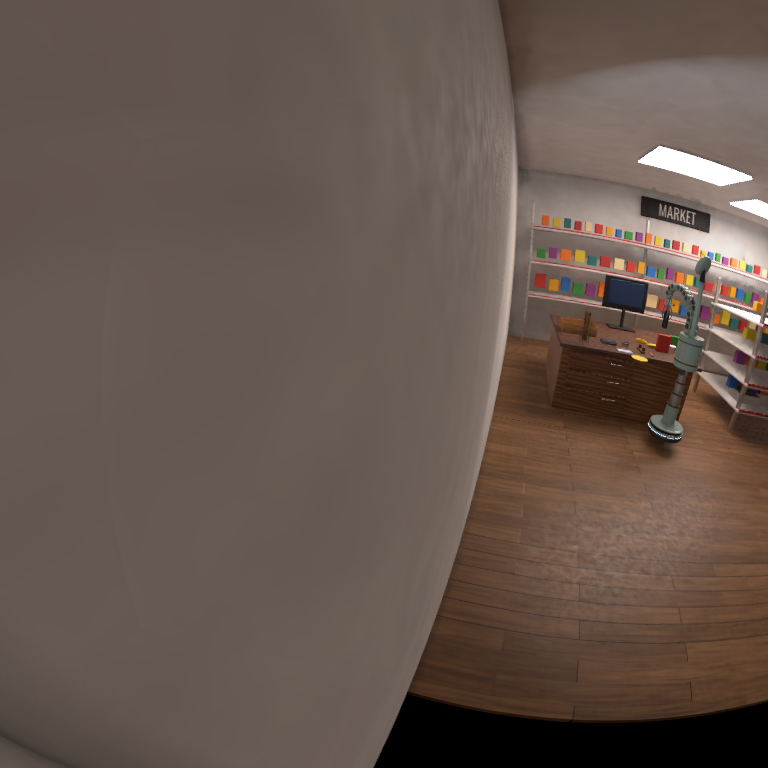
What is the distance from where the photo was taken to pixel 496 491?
106.58 inches

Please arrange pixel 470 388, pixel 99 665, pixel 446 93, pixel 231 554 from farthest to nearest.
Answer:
1. pixel 470 388
2. pixel 446 93
3. pixel 231 554
4. pixel 99 665

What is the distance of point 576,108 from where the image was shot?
2.386m

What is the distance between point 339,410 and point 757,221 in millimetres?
8811

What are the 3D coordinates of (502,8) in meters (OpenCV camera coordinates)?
(0.666, -2.110, 1.141)

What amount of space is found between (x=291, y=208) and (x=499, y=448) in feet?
11.197

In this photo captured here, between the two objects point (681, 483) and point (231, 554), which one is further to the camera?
point (681, 483)

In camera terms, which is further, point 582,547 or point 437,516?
point 582,547

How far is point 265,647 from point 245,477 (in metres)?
0.112

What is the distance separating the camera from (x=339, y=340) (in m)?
0.195

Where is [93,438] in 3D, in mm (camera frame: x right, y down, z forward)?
(-74, 14, 70)

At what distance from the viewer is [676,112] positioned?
5.622 feet

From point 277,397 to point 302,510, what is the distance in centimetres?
7.1

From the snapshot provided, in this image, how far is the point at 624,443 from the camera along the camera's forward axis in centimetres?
324.6

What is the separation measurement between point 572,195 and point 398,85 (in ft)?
23.369

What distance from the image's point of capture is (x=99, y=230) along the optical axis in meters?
0.062

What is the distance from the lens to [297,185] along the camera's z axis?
0.133m

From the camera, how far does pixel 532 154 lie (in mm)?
4448

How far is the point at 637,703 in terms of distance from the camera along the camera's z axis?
97.2 cm

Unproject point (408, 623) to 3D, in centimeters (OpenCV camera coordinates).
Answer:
(5.5, 53.7, 68.3)

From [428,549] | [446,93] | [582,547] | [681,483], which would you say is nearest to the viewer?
[446,93]

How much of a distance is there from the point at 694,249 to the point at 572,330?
3.734m

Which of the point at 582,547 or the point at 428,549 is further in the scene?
the point at 582,547
